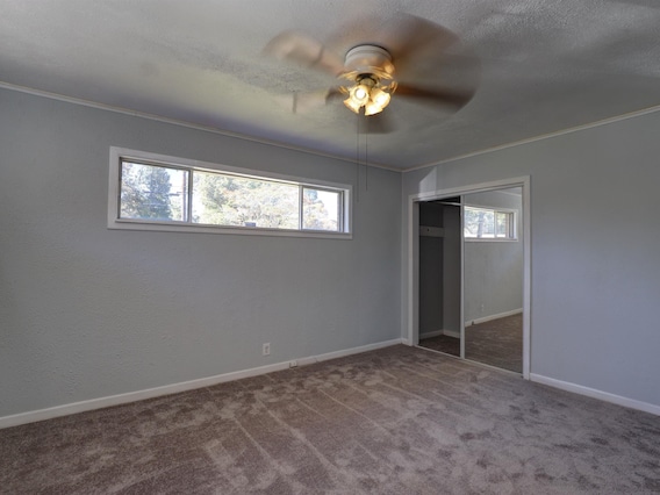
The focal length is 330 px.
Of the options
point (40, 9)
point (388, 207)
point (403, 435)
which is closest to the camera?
point (40, 9)

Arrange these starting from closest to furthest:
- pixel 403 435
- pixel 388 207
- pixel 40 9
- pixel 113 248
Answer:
pixel 40 9 < pixel 403 435 < pixel 113 248 < pixel 388 207

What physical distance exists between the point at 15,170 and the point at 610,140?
192 inches

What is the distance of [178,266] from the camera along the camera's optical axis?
3.18 metres

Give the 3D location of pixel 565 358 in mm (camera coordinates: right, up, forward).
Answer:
(2284, -1076, 3132)

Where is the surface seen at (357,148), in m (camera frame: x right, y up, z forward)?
(0.33, 1.16, 3.89)

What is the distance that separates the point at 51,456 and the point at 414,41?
3379 millimetres

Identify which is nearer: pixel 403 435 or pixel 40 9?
pixel 40 9

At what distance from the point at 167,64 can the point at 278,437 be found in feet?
8.66

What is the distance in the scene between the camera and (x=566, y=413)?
8.69 feet

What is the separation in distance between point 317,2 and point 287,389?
3.01 meters

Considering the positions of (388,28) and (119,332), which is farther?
(119,332)

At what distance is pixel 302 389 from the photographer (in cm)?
319

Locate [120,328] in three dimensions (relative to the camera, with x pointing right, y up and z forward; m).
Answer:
(-1.78, -0.69, 2.92)

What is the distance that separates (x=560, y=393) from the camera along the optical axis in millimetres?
3030

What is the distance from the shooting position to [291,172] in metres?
3.85

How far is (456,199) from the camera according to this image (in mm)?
4676

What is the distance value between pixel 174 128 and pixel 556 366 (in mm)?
4330

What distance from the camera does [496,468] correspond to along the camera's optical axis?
1.99 metres

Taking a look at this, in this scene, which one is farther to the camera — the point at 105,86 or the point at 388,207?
the point at 388,207

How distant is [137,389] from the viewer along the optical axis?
299 cm

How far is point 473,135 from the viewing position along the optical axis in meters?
3.34

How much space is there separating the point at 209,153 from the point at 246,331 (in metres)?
1.85
